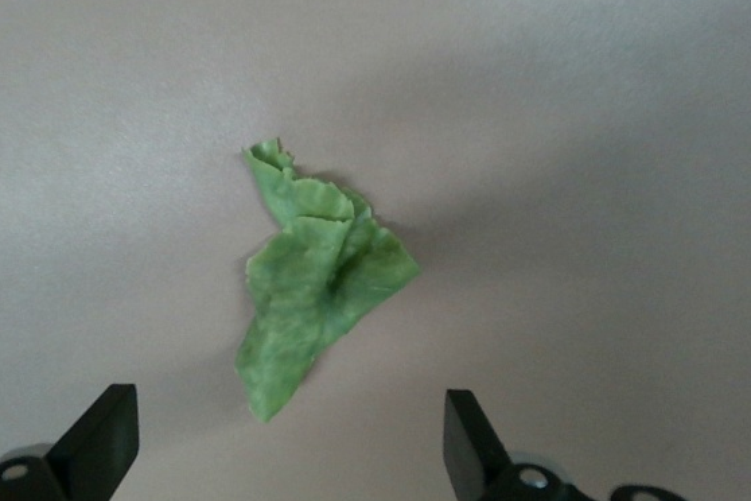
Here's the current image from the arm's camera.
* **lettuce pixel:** (316, 278)
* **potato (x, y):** no potato in view
